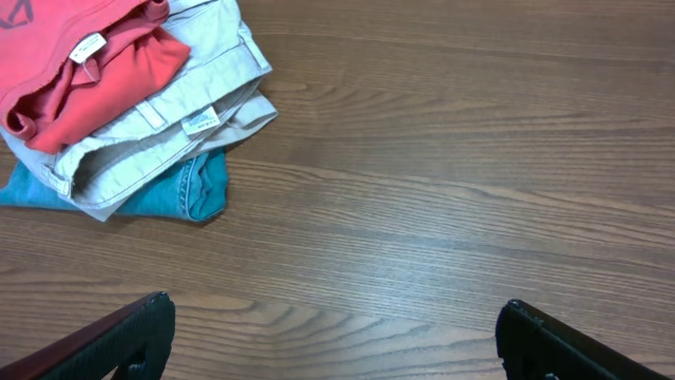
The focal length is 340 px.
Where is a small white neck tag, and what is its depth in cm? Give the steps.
Pixel: (90, 45)
Edge pixels: (72, 59), (101, 36)
Span in pixels = sqrt((101 - 72)**2 + (59 - 36)**2) = 37 px
Real span ~ 3.1 cm
Depth = focal length * real span / span in pixels = 340 * 3.1 / 37 = 28.5 cm
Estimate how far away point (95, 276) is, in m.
0.368
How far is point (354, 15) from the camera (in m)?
0.511
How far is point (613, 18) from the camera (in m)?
0.506
